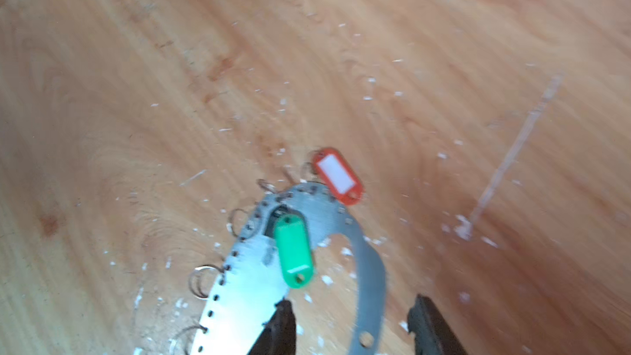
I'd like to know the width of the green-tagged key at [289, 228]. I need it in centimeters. around 2.3 cm
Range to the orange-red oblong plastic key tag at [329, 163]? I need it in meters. around 0.240 m
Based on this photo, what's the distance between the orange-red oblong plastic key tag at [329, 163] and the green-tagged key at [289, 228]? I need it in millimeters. around 57 mm
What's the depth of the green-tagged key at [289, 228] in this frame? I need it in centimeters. around 21.7 cm
